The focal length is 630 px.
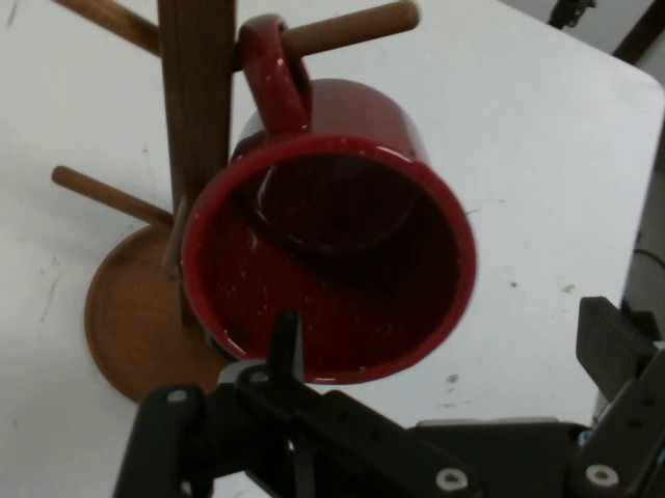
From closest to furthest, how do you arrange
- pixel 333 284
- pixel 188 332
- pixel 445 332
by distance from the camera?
pixel 445 332, pixel 333 284, pixel 188 332

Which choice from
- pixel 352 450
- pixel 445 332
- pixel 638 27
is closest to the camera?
pixel 352 450

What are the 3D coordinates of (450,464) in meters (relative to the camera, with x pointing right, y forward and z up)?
(0.018, 0.099, -0.034)

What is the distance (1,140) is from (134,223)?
4.56 inches

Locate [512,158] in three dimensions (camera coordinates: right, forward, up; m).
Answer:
(0.158, 0.554, 0.079)

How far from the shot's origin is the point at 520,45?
62.1cm

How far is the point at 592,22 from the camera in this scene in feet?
3.52

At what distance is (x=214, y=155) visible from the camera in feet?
0.81

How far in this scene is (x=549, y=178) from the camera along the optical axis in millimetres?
551

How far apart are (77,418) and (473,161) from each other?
36.5cm

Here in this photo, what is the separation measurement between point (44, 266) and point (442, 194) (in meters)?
0.34

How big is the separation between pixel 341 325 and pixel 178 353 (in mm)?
201

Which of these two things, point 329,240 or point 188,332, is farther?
point 188,332

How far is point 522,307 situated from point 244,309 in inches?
12.28

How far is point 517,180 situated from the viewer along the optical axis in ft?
1.78

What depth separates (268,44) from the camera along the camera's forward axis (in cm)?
19.1

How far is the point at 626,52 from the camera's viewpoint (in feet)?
3.78

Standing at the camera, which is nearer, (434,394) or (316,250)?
(316,250)

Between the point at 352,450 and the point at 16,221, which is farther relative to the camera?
the point at 16,221

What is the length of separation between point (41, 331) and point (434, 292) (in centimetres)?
29.4

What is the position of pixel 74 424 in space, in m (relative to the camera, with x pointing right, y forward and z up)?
(-0.158, 0.387, -0.108)

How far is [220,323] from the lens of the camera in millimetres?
213

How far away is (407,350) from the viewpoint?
0.21 m
